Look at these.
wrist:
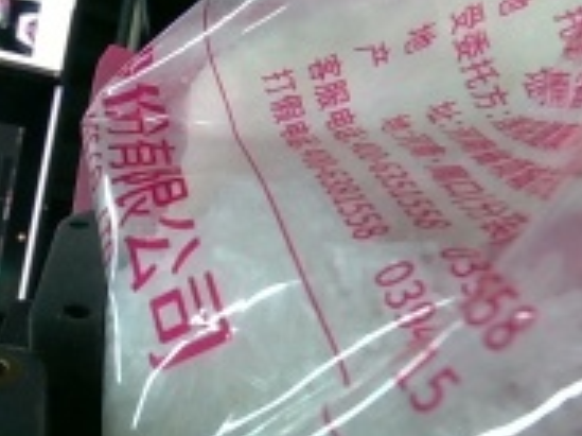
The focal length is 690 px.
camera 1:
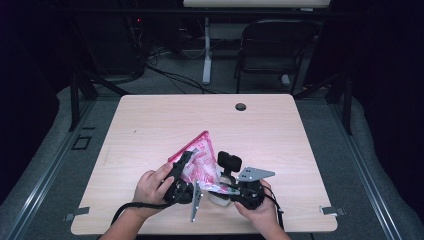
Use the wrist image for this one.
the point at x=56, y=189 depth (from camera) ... 160 centimeters
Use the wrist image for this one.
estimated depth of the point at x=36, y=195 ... 158 centimeters
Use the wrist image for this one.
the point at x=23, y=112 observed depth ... 157 centimeters
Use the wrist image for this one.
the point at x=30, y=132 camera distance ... 158 centimeters
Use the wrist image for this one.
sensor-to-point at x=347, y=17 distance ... 15 centimeters
